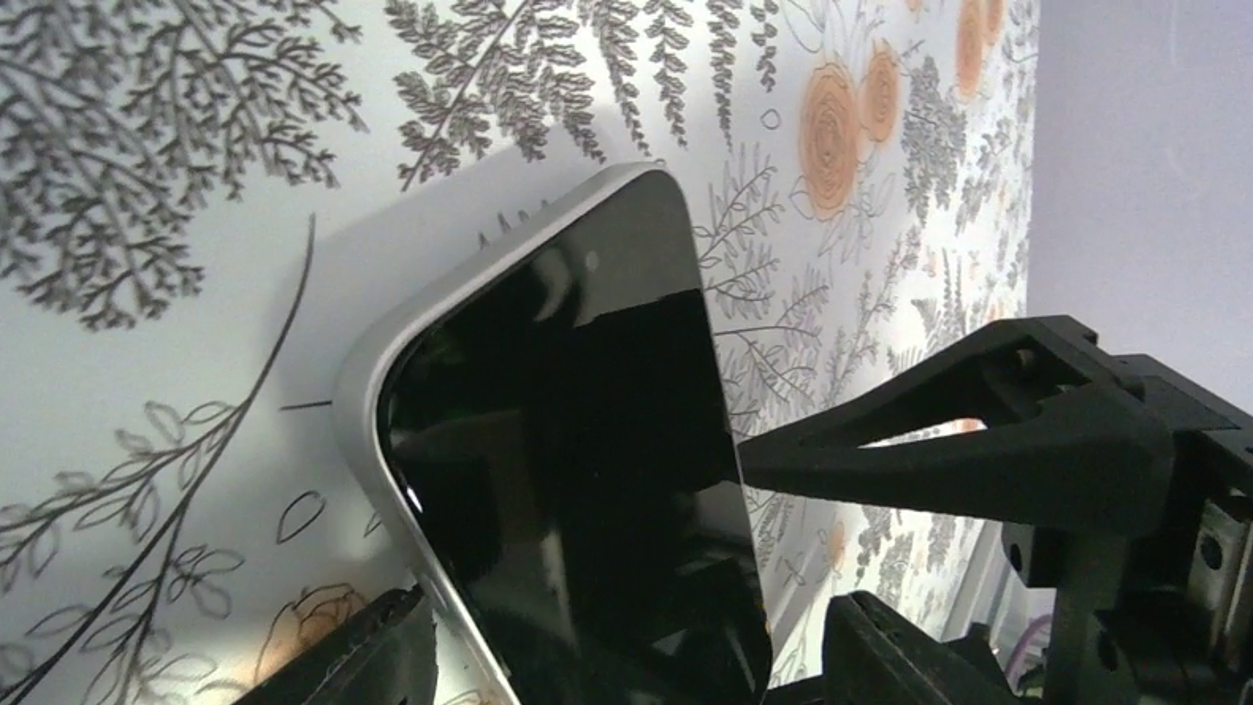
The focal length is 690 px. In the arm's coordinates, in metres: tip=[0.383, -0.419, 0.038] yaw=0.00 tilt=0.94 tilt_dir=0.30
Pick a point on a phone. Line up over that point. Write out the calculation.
Phone: at (533, 426)
Going straight down, the gripper lands at: (551, 594)
Gap right in the image ≈ -0.003 m
Gap up in the image ≈ 0.027 m
Image right, in the arm's axes = (cos(yaw), sin(yaw)) = (cos(0.00), sin(0.00)) = (1.000, 0.000)
Image up, in the arm's axes = (-sin(yaw), cos(yaw)) = (0.000, 1.000)
Move = gap right × image right + gap up × image up = -0.003 × (1.000, 0.000) + 0.027 × (0.000, 1.000) = (-0.003, 0.027) m
Target = tip + move = (0.383, -0.419) + (-0.003, 0.027) = (0.380, -0.392) m
Length of the move = √((-0.003)² + 0.027²) = 0.027 m
Already lined up (within 0.02 m)? 0.027 ≥ 0.02, so no
